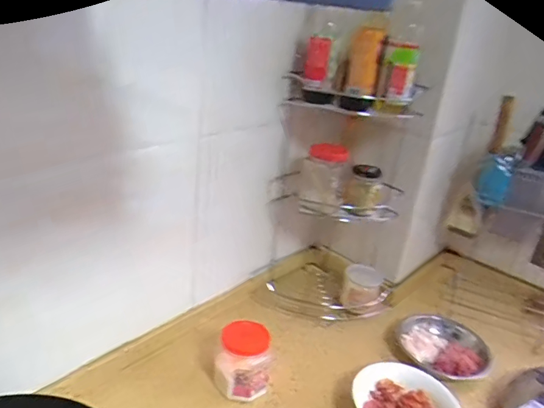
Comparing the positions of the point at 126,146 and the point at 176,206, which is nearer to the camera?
the point at 126,146

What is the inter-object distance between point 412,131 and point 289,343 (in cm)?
55.5

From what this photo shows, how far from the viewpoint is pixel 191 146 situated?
853mm

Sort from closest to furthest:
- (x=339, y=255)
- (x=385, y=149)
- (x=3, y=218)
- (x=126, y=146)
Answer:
(x=3, y=218) → (x=126, y=146) → (x=385, y=149) → (x=339, y=255)

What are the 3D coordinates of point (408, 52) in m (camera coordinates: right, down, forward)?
(0.283, -0.315, 0.961)

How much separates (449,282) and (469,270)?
104mm

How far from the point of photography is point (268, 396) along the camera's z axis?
87.4cm

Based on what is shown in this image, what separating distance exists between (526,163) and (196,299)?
2.858 ft

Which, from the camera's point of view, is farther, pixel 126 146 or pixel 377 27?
pixel 377 27

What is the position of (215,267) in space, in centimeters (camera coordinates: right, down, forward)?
(-13.0, 14.6, 105.9)

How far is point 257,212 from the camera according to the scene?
3.671ft

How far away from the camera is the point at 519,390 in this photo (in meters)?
0.919

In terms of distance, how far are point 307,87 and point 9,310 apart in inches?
26.95

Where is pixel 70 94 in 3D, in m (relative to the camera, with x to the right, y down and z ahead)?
(-0.312, -0.170, 0.719)

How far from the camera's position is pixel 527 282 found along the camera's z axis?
1309 millimetres

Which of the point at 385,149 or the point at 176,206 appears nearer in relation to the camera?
the point at 176,206

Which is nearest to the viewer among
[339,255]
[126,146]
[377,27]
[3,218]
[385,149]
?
[3,218]

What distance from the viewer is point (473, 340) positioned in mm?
1062

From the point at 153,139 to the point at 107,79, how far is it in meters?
0.128

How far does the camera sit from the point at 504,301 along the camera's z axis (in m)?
1.250

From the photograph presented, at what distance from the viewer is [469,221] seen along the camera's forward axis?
1.206 m

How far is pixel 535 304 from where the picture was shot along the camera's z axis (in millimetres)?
1222

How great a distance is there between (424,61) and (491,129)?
10.37 inches
